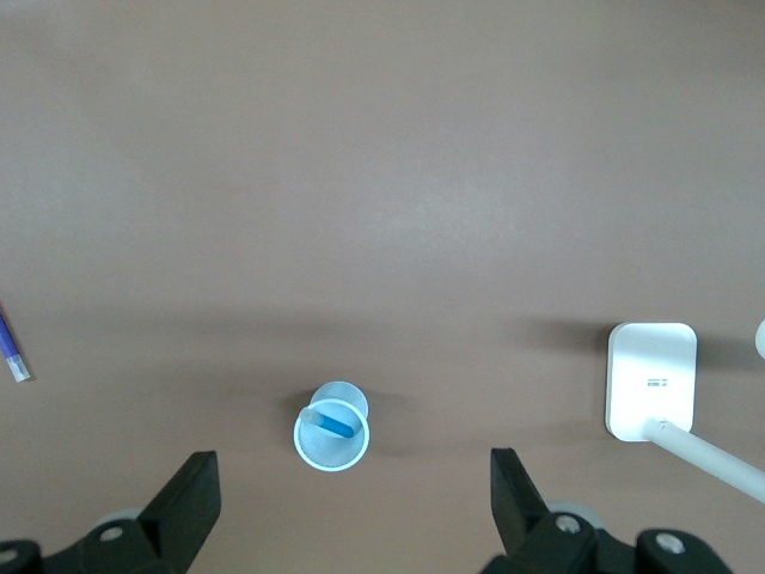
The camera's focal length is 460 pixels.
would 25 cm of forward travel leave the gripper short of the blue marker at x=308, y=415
Yes
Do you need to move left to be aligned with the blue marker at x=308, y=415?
Yes
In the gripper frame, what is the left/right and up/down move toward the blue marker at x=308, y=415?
Left 7.9 cm, down 14.2 cm
